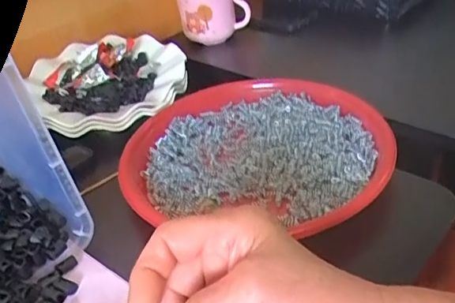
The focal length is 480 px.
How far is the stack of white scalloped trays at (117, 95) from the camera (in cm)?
54.8
